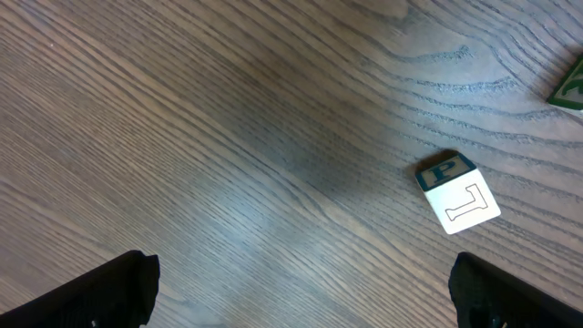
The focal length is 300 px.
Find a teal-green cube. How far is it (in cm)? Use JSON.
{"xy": [566, 98], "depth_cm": 14.6}
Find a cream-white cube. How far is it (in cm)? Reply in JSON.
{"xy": [452, 183], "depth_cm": 15.6}
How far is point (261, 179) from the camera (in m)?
0.21
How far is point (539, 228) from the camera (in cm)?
18.5
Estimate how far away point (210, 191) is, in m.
0.22
